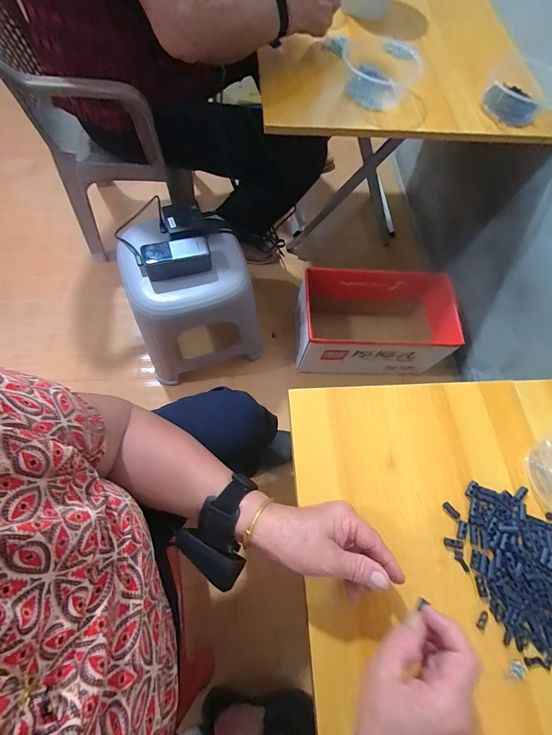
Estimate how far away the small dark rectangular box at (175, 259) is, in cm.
66.6
